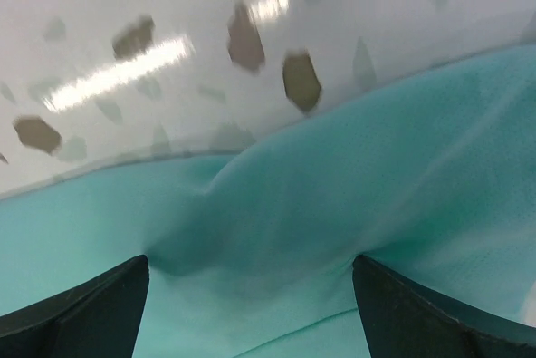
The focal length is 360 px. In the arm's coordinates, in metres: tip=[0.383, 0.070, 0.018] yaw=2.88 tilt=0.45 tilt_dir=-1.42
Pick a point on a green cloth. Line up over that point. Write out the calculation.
Green cloth: at (264, 227)
Where the gripper would land: (252, 260)
Offset right in the image ≈ 0.005 m
Offset up in the image ≈ 0.017 m
Image right, in the arm's axes = (cos(yaw), sin(yaw)) = (cos(2.88), sin(2.88)) = (-0.966, 0.259)
Image up, in the arm's axes = (-sin(yaw), cos(yaw)) = (-0.259, -0.966)
Move = offset right × image right + offset up × image up = 0.005 × (-0.966, 0.259) + 0.017 × (-0.259, -0.966) = (-0.009, -0.015) m
Target = tip + move = (0.383, 0.070) + (-0.009, -0.015) = (0.374, 0.055) m
Distance to move = √((-0.009)² + (-0.015)²) = 0.017 m
Already lined up (within 0.02 m)? 0.017 < 0.02, so yes
